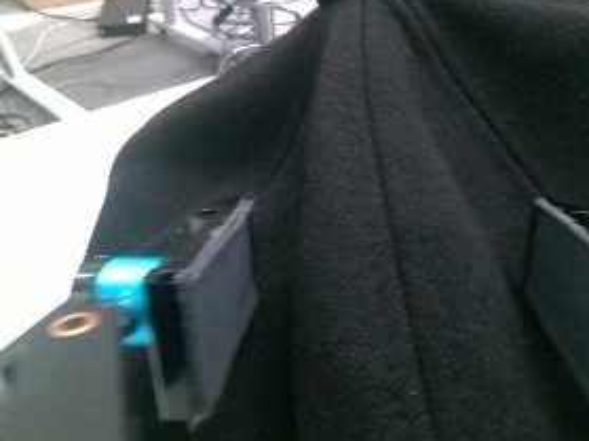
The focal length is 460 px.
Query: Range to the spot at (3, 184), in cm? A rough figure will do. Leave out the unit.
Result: 24
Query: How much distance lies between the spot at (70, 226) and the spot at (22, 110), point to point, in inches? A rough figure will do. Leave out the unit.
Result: 58
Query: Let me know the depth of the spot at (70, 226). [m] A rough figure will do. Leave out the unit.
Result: 0.22
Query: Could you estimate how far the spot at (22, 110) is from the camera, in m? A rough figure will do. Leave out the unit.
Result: 1.46
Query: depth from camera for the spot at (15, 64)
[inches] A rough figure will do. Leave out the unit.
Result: 59
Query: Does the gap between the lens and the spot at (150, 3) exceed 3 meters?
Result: No
